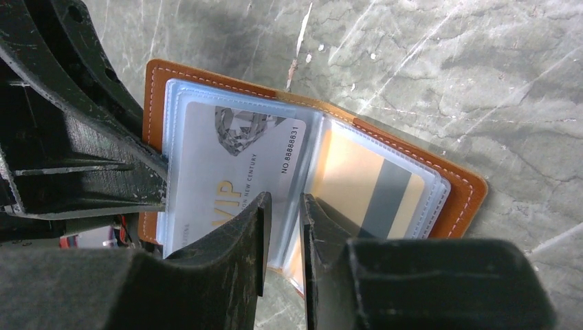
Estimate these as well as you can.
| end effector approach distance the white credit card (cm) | 1.4 |
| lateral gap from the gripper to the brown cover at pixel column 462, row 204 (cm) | right 6.3 |
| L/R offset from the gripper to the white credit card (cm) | left 2.0 |
